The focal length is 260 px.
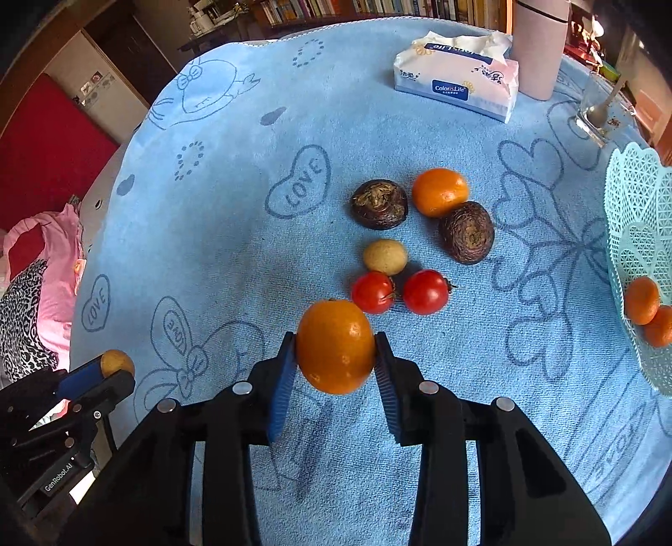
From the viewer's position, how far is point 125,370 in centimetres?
11.9

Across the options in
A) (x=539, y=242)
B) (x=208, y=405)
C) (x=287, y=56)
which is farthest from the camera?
(x=287, y=56)

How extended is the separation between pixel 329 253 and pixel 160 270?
0.192m

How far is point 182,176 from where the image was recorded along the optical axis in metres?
0.270

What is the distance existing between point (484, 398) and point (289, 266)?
0.169 metres

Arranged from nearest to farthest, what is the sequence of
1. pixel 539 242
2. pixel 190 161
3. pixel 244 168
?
pixel 539 242, pixel 244 168, pixel 190 161

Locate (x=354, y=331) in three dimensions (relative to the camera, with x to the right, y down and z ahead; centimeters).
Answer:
(0.9, 2.3, 10.5)

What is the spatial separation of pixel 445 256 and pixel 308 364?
11.9 cm

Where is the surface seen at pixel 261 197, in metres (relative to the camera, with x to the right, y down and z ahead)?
(-0.066, -0.072, 0.225)

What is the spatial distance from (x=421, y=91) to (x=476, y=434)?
286 millimetres

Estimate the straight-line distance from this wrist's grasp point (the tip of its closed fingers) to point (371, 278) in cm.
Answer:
5.1

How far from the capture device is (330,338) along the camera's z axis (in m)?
0.104

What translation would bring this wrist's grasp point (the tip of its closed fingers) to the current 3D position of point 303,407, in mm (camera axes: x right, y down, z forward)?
(-21, 54, 32)

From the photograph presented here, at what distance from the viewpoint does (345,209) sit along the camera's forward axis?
20.0 centimetres

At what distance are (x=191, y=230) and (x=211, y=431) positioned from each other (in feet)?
0.775

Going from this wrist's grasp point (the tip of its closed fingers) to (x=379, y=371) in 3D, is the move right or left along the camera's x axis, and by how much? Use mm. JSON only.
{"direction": "right", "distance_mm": 19}

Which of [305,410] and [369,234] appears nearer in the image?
[305,410]

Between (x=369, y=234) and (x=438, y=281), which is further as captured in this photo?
(x=369, y=234)

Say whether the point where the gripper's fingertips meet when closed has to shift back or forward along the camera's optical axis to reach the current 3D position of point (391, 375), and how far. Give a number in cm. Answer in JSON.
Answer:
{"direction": "back", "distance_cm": 4.2}

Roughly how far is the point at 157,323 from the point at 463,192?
297 millimetres

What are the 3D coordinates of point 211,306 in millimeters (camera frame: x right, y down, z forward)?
(-106, 27, 207)

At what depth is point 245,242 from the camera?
21.5 centimetres

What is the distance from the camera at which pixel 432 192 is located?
15.6 centimetres

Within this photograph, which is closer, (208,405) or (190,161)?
(208,405)

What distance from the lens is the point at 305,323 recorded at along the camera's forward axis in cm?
11.3

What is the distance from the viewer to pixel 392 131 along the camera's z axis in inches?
8.21

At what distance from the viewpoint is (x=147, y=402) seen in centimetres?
19.2
